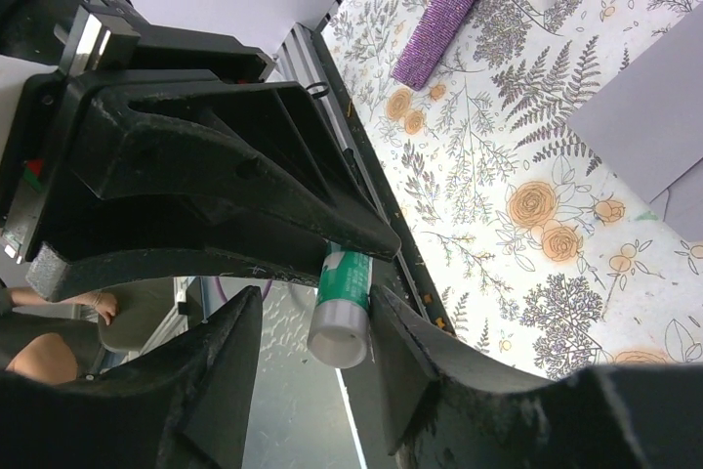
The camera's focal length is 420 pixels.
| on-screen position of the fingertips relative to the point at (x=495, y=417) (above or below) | above |
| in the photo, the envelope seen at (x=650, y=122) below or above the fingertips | above |
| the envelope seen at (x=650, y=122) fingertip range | 28.9 centimetres |
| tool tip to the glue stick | 2.2 centimetres |
